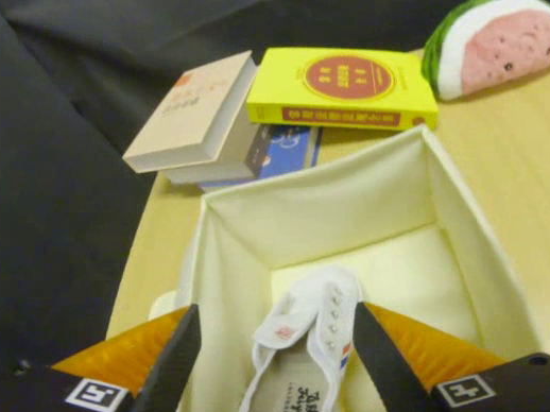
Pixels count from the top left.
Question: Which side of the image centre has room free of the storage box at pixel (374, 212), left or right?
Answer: Left

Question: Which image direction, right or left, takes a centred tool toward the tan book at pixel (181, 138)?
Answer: Left

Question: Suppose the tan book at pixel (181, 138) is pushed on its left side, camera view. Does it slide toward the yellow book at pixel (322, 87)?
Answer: Yes

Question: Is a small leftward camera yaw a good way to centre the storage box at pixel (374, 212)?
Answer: No

